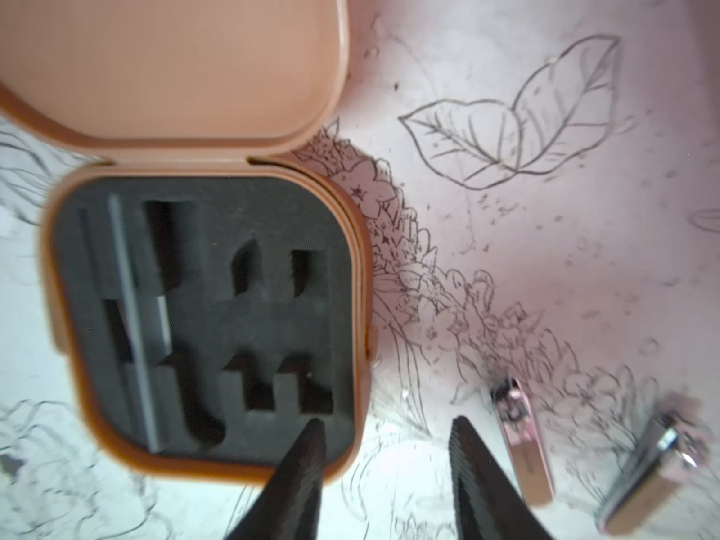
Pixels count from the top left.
Question: Would turning the camera right swing it away from or toward the silver nail clipper seen at <671, 452>?
Answer: toward

Question: The arm sets a ruler down so it separates the silver nail clipper seen at <671, 452> from the metal nail clipper seen at <509, 398>. Which side of the ruler is the silver nail clipper seen at <671, 452> on in the image, right or left?
Answer: right

Question: From the wrist camera's view, if the gripper slides left, is it moving toward or away from the metal nail clipper seen at <509, 398>?
Answer: away from

